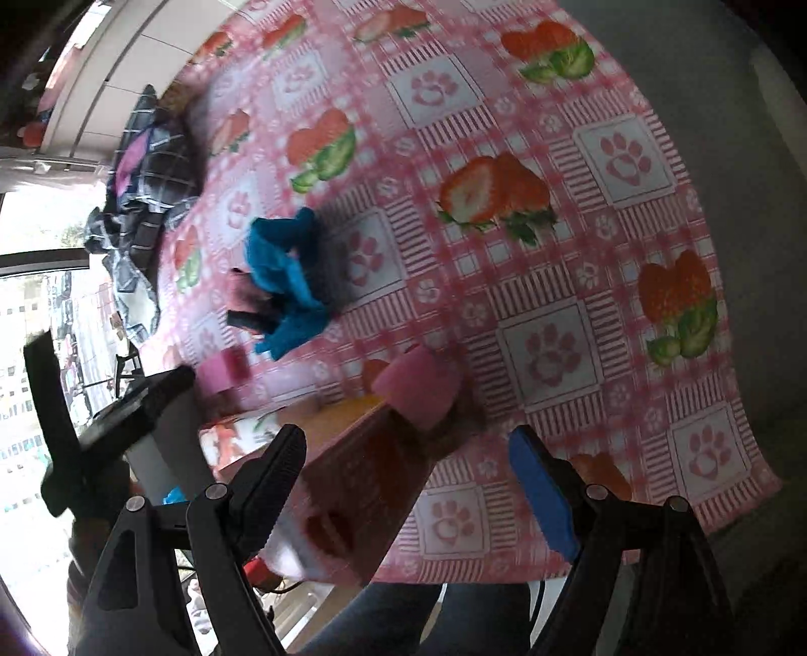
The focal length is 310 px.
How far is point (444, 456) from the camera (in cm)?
25.7
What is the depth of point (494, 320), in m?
0.226
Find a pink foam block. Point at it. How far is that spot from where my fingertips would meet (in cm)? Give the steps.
Where the fingertips would meet: at (409, 430), depth ≈ 12.9 cm
Pink foam block: at (421, 383), depth ≈ 18.8 cm
Ahead = object depth - fingertip depth = 18.8 - 12.9 = 5.9 cm
Right of the fingertips ≈ 0.8 cm
Down from the fingertips ≈ -1.3 cm
Distance = √(ahead² + right² + down²) = √(5.9² + 0.8² + (-1.3)²) = 6.1 cm
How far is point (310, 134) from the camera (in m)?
0.249
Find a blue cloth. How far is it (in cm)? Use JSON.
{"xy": [276, 272], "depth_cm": 23.6}
